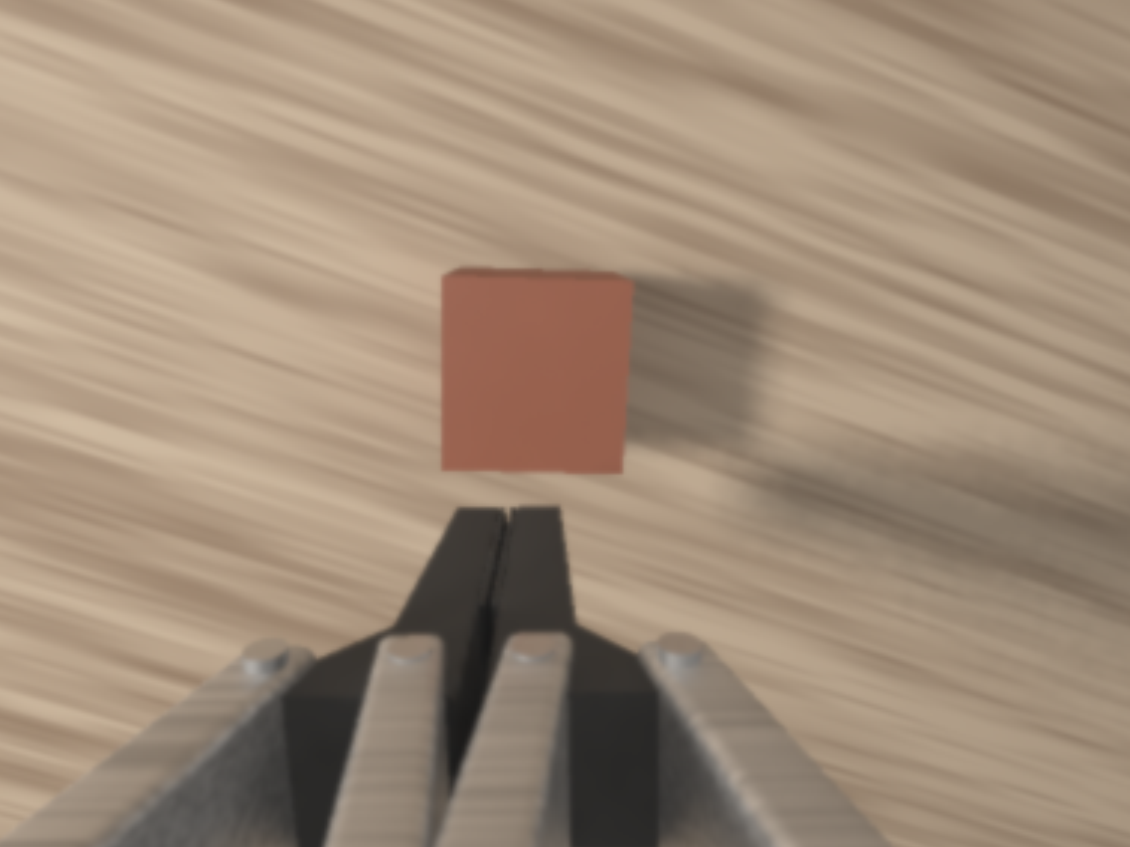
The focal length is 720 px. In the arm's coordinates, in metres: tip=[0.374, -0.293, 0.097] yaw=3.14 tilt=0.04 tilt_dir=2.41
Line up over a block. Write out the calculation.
Block: pixel (535, 371)
Spot straight below the gripper: (519, 450)
Gap right in the picture ≈ 0.005 m
Gap up in the picture ≈ 0.028 m
Picture right, in the arm's axes = (cos(yaw), sin(yaw)) = (cos(3.14), sin(3.14)) = (-1.000, 0.002)
Picture up, in the arm's axes = (-sin(yaw), cos(yaw)) = (-0.002, -1.000)
Move = gap right × picture right + gap up × picture up = 0.005 × (-1.000, 0.002) + 0.028 × (-0.002, -1.000) = (-0.005, -0.028) m
Goal = tip + move = (0.374, -0.293) + (-0.005, -0.028) = (0.369, -0.321) m
Length of the move = √((-0.005)² + (-0.028)²) = 0.028 m
Lined up before the move (within 0.02 m)? 0.028 ≥ 0.02, so no
